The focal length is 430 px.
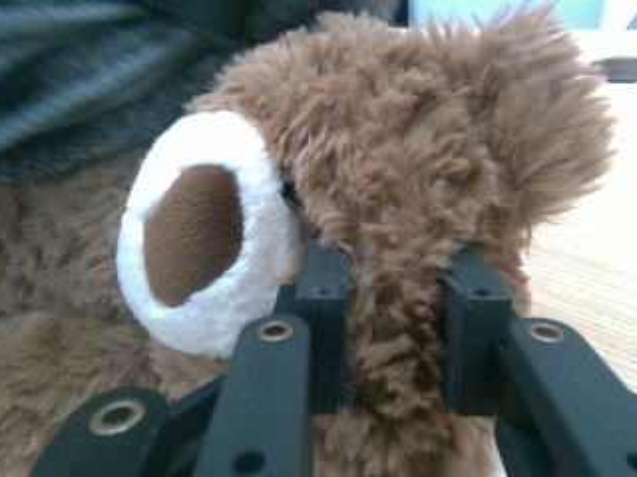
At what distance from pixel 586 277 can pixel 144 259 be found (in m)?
0.17

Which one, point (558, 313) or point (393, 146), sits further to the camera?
point (558, 313)

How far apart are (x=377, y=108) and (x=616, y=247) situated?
151 mm

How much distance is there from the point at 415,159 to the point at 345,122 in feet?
0.05

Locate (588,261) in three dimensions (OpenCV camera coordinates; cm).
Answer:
(11.5, 1.0, 17.5)

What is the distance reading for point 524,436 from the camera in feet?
0.20

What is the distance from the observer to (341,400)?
0.257 ft

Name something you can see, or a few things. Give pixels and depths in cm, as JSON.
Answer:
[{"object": "teddy bear", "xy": [395, 128], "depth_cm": 8.5}]

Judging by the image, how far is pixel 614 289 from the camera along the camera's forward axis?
0.531 ft

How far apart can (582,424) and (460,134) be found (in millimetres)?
55

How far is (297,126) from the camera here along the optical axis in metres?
0.09

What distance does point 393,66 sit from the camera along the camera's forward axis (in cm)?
8.9

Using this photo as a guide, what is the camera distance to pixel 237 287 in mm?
93

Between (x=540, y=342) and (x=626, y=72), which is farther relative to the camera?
(x=626, y=72)

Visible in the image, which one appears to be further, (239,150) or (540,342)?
(239,150)

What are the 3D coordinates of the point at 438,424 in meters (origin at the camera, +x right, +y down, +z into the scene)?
(0.024, 0.036, 0.083)

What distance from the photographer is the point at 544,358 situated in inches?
2.34

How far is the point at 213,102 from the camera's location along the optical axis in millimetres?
99
